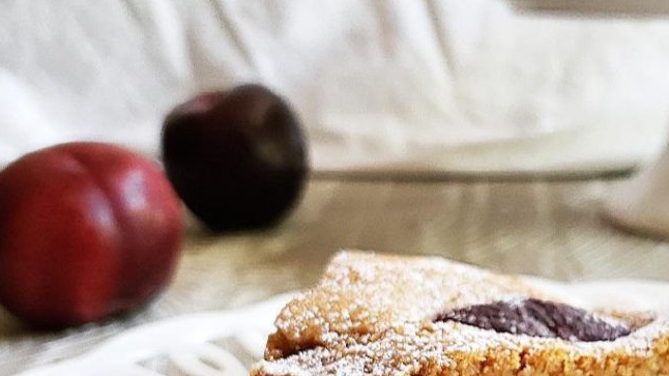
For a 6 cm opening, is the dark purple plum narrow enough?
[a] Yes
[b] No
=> a
